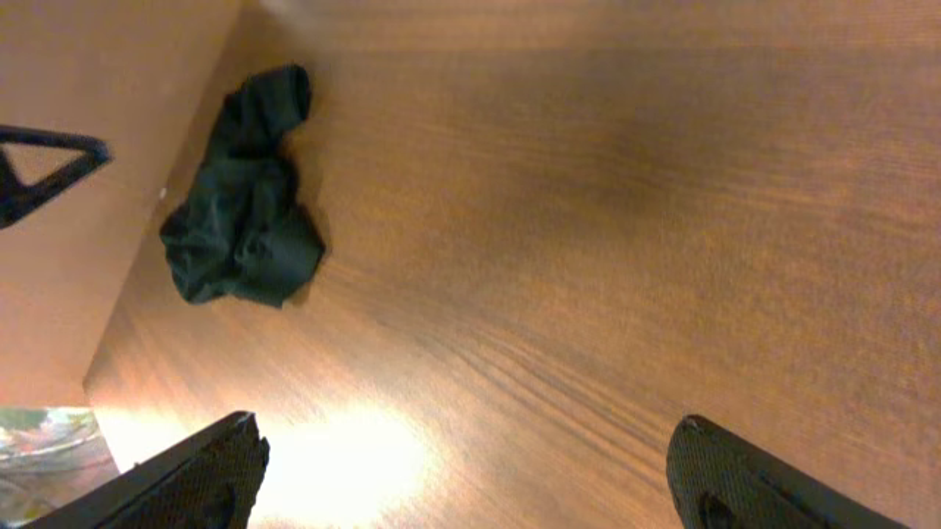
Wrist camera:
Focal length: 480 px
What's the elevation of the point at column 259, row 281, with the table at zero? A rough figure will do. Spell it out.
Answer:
three centimetres
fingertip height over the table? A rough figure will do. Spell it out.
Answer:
twenty-two centimetres
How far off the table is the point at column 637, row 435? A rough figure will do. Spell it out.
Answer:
zero centimetres
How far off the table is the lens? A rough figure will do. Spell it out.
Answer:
thirty centimetres
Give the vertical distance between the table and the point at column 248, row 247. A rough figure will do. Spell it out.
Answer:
four centimetres
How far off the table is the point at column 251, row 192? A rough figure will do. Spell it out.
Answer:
four centimetres
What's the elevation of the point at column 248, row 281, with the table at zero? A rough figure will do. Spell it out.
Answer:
three centimetres
